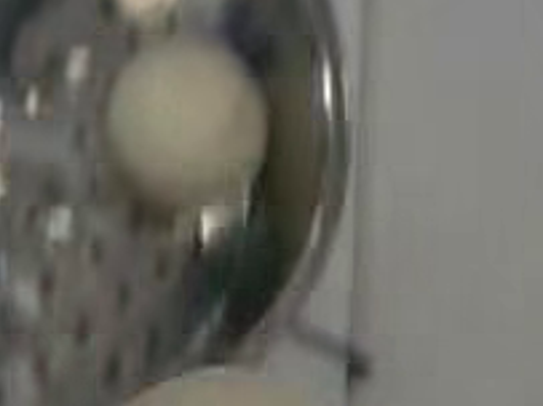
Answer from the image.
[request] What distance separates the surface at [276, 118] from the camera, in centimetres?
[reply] About 40.4 cm from the camera.
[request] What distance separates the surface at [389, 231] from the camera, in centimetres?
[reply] About 63.7 cm from the camera.
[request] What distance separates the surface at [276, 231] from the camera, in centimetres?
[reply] About 38.2 cm from the camera.
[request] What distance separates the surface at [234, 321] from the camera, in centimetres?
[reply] About 36.3 cm from the camera.
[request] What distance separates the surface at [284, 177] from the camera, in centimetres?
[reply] About 39.3 cm from the camera.
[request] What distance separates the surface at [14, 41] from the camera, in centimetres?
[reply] About 38.8 cm from the camera.
